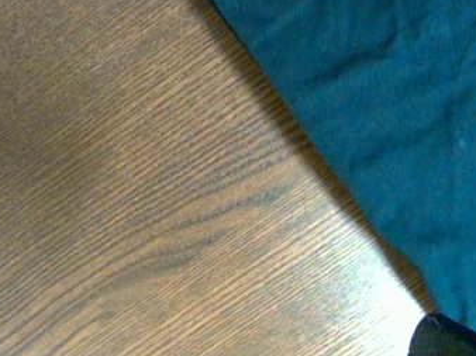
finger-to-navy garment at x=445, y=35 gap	16.2 cm
